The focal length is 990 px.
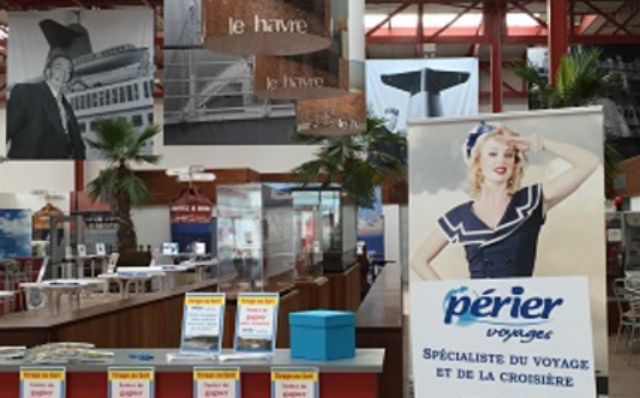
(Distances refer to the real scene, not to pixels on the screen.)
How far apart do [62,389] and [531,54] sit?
1914 centimetres

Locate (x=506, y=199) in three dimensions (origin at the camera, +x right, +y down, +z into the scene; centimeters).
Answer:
(53, 0, 283)

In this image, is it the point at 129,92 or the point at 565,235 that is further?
the point at 129,92

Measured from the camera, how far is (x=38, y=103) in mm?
18740

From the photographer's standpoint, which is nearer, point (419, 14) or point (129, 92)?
point (129, 92)

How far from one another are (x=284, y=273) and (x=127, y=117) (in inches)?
421

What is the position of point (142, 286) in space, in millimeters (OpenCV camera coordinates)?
(-3040, 1501, 16886)

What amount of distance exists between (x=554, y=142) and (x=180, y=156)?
1068 inches

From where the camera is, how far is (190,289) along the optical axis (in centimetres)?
824

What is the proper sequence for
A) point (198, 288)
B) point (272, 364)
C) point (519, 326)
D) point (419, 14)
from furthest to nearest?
point (419, 14)
point (198, 288)
point (272, 364)
point (519, 326)

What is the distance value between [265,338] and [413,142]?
1192mm

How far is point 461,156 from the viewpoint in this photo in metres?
2.90

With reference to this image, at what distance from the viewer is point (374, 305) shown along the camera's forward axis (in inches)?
224

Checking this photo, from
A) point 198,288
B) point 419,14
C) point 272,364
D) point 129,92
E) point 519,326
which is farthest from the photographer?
point 419,14

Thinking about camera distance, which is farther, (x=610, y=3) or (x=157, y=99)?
(x=157, y=99)

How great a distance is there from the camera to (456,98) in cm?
2067

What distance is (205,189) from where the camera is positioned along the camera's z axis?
86.1ft

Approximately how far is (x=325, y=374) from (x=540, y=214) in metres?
1.16

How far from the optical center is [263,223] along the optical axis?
814cm

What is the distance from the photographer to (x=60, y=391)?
3682mm

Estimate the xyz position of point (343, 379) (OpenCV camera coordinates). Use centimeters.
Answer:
(8, 65, 358)

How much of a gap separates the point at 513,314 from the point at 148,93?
16.3 metres

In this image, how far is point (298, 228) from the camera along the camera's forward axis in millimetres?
11000
